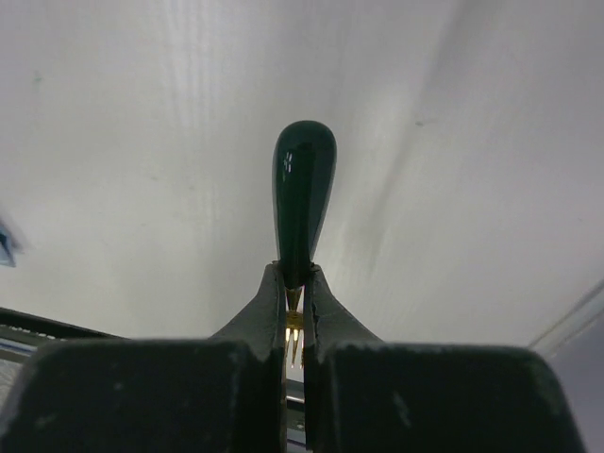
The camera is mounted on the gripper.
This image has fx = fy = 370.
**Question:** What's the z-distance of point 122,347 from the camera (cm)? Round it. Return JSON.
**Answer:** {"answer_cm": 3}

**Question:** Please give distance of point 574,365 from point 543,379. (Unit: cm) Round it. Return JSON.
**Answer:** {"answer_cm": 37}

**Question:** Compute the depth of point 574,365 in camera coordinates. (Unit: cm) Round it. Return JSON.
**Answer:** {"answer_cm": 31}

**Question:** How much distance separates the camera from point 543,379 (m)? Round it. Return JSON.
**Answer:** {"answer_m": 0.03}

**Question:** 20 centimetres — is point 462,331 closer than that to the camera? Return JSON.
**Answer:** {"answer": false}

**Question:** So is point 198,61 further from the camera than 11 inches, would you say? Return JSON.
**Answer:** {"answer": false}

